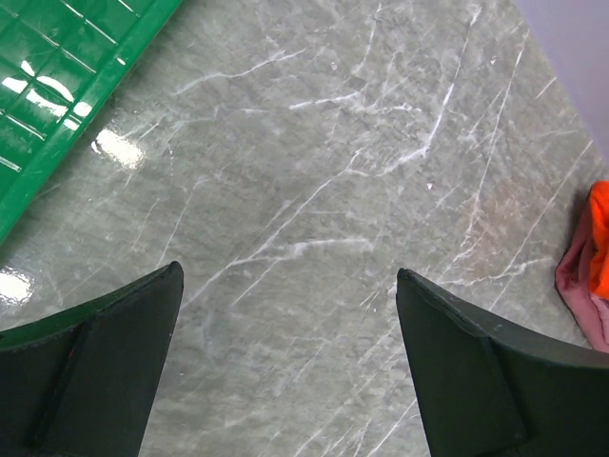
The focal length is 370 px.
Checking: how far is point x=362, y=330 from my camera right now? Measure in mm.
402 millimetres

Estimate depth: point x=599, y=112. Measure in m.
0.577 metres

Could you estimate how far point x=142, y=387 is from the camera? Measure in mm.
115 millimetres

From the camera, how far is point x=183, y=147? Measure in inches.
11.7 inches

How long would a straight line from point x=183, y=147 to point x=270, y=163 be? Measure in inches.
3.0 inches

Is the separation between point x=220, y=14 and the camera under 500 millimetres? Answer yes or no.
yes

